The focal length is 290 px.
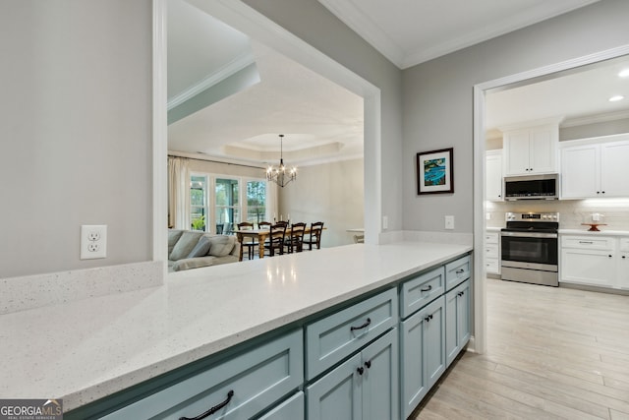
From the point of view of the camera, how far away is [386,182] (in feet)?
8.57

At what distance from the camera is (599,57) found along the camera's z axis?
1.91m

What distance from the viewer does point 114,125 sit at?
1052mm

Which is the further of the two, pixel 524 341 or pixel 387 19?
pixel 524 341

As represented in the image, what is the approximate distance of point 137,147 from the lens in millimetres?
1108

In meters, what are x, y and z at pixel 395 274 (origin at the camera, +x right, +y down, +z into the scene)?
(0.37, 0.30, 1.33)

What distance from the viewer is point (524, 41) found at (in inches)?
86.4

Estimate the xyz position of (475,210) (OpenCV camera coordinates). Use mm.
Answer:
(1327, 0, 2398)

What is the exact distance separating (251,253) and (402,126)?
3.91 meters

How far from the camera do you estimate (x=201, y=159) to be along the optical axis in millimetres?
6781

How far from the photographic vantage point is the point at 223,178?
7312 mm

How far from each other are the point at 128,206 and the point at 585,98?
17.3 ft

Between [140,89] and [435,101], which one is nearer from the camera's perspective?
[140,89]

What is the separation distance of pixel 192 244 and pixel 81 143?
11.3ft

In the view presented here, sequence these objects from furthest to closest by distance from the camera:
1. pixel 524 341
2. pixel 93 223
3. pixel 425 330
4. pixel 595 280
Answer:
pixel 595 280, pixel 524 341, pixel 425 330, pixel 93 223

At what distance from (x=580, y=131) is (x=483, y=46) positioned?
3.73 metres

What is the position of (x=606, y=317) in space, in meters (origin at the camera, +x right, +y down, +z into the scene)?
(3.24, 1.19, 3.22)

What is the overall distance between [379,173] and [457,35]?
129cm

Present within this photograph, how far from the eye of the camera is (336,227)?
743 cm

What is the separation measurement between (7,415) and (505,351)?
2.99 m

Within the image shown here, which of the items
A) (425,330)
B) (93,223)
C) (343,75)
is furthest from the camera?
(343,75)

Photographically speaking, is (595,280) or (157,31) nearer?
(157,31)

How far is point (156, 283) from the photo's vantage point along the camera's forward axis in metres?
1.14
